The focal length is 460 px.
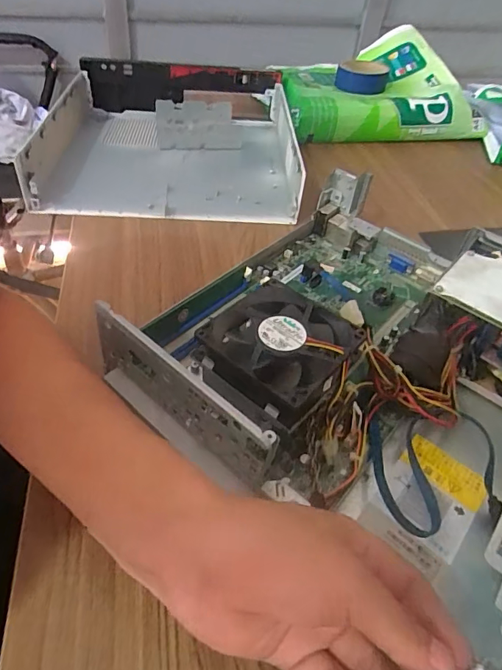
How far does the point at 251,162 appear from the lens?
2.270 feet

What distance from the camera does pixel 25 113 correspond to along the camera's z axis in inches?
44.43

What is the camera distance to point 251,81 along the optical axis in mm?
728

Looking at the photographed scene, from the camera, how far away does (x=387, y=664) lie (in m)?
0.232

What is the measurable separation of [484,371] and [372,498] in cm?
16.0

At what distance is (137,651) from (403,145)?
2.566 feet

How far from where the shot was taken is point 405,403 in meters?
0.358

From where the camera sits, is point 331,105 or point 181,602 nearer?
point 181,602

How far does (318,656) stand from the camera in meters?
0.232

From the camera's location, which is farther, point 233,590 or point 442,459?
point 442,459

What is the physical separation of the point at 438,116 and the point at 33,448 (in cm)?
80.7

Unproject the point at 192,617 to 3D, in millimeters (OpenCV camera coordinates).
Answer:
(-25, 120, 208)

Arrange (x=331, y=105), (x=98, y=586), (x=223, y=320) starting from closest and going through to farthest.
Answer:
(x=98, y=586)
(x=223, y=320)
(x=331, y=105)

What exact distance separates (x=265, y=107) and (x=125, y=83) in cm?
23.8

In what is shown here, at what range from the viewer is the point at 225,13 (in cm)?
123.0

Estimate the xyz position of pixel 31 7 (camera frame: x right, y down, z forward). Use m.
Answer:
(-0.547, -0.817, 1.064)

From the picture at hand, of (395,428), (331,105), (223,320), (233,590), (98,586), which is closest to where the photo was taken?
(233,590)

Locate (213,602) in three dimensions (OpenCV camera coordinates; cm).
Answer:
(-1.6, 11.2, 20.5)

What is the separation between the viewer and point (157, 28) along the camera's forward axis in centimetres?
122.3

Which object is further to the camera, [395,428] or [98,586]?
[395,428]

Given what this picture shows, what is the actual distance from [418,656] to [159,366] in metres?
0.199

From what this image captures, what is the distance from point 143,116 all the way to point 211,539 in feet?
2.331

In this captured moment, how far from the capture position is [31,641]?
262 millimetres
